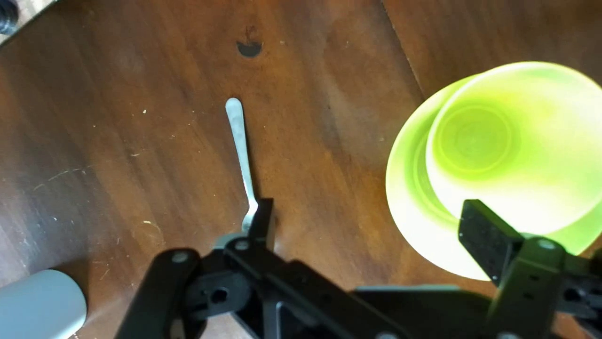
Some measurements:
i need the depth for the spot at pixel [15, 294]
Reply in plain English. The camera is separated from the spot at pixel [15, 294] by 30.2 centimetres.
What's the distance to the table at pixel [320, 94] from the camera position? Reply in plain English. From where the picture was taken, the table at pixel [320, 94] is about 25.4 centimetres away.
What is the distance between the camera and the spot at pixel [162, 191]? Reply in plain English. The depth of the spot at pixel [162, 191] is 30.1 centimetres.
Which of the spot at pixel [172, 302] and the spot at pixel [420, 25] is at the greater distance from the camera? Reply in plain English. Of the two, the spot at pixel [172, 302] and the spot at pixel [420, 25], the farther is the spot at pixel [420, 25].
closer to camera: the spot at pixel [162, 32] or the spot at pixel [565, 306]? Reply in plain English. Of the two, the spot at pixel [162, 32] and the spot at pixel [565, 306], the one nearest the camera is the spot at pixel [565, 306].
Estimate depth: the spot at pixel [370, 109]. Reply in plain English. Relative to the camera, the spot at pixel [370, 109] sits at a depth of 24.8 centimetres.
